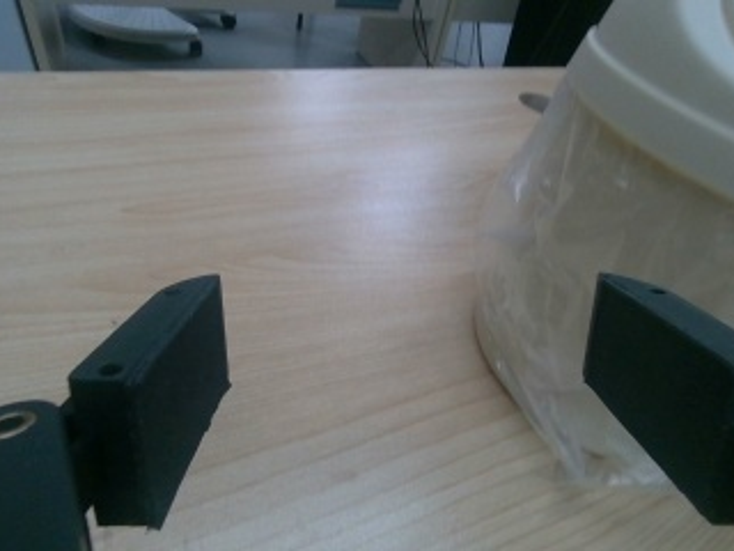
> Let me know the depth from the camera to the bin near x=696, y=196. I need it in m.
Its depth is about 0.135m.
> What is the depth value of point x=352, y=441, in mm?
It's 198mm away.
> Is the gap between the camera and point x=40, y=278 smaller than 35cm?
yes
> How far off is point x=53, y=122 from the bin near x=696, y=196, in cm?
Looks like 36.1cm.
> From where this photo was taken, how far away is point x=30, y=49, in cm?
I'd estimate 122.7cm.
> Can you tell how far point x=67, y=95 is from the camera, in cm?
Depth: 35.3cm.
